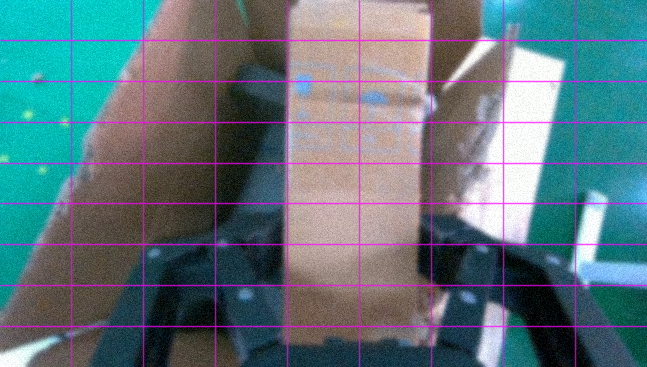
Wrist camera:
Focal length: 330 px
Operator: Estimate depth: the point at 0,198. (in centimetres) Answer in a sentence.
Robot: The camera is 42.6 cm from the point at 0,198.
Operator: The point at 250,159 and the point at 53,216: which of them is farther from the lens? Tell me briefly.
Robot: The point at 250,159, I'd say.
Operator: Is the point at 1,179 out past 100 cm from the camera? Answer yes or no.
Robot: No
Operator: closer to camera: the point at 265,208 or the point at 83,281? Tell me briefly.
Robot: Going with the point at 83,281.
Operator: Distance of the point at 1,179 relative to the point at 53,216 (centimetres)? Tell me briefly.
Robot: Around 29.1 cm, point to point.
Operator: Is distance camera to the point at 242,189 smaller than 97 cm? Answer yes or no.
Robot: Yes
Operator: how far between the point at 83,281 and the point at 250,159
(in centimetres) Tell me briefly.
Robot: About 28.3 cm, straight-line.
